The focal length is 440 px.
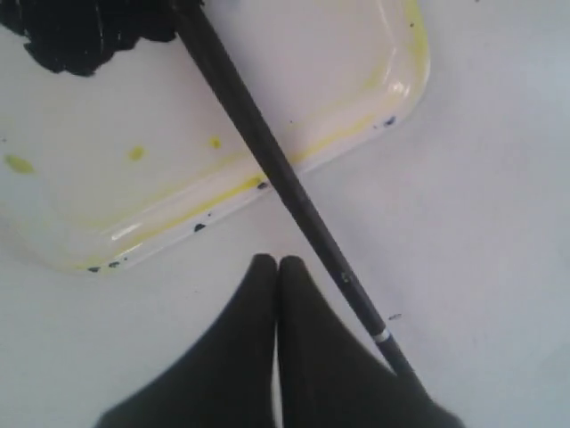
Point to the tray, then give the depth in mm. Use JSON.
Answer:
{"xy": [374, 102], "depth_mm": 215}

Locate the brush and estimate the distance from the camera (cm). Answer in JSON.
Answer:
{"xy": [268, 152], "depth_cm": 20.4}

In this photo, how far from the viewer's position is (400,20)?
0.669ft

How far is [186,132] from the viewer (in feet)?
0.621

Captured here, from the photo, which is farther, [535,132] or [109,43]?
[535,132]

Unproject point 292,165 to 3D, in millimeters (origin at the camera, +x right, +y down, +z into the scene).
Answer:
(4, -14, 211)

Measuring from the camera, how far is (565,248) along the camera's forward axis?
0.846 feet

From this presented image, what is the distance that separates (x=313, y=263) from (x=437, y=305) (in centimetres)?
8.0

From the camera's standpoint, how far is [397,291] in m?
0.239

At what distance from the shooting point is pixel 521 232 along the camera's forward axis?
24.8cm

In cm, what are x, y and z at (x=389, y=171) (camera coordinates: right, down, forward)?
(5.3, -1.2, 22.1)

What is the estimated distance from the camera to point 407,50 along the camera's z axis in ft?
0.689

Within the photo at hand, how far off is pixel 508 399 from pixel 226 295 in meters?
0.196

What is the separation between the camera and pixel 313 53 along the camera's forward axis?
0.205 metres

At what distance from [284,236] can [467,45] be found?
131 mm

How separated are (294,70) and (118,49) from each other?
77 mm

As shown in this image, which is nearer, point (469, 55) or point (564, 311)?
point (469, 55)

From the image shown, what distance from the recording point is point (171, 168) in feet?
0.626

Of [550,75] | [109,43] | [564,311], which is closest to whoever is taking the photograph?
[109,43]
